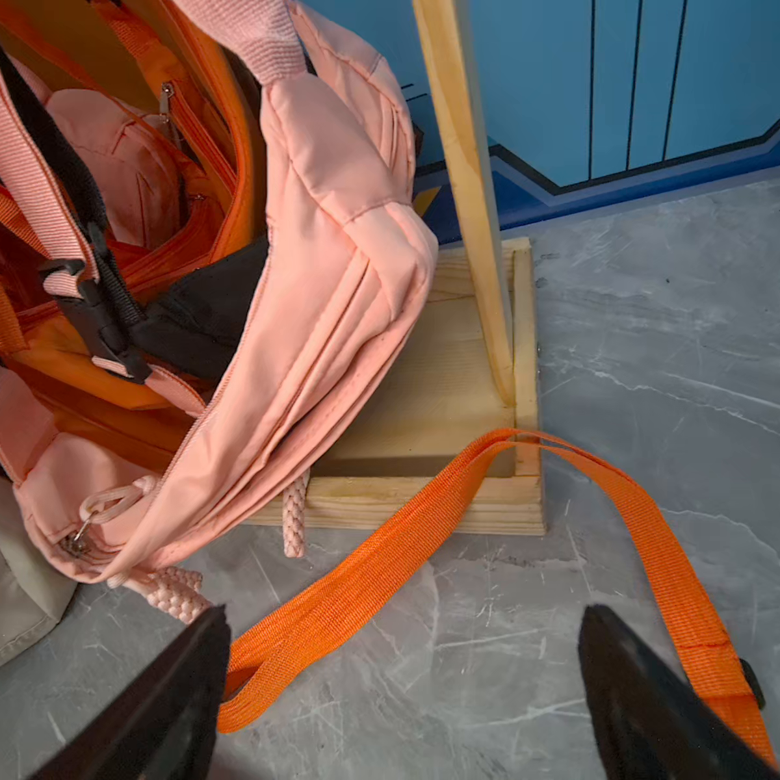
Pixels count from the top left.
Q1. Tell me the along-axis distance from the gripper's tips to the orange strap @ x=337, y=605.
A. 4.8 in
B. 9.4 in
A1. A. 4.8 in

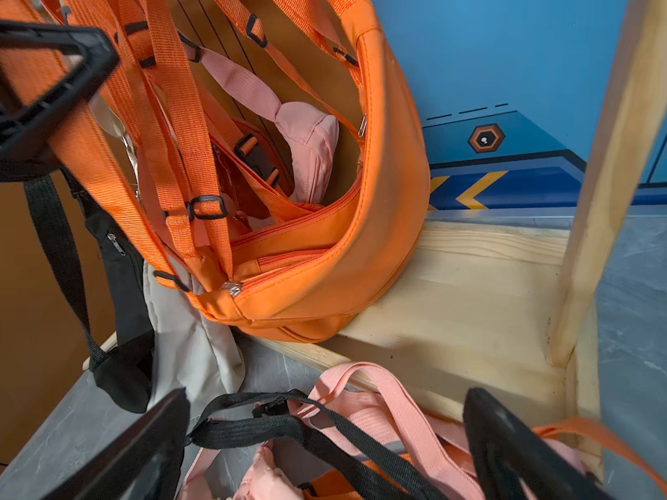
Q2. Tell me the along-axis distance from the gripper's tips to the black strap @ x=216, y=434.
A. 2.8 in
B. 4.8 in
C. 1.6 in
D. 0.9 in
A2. B. 4.8 in

